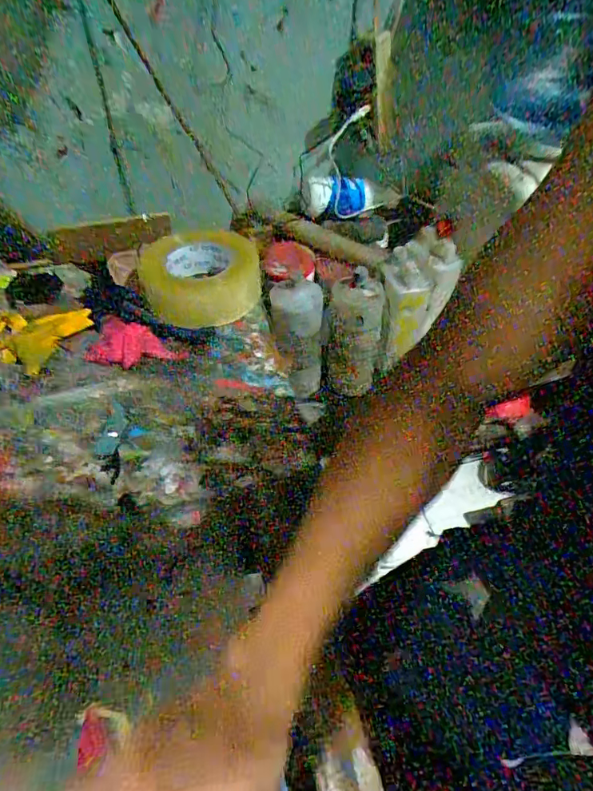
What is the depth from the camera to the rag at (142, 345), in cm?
54.0
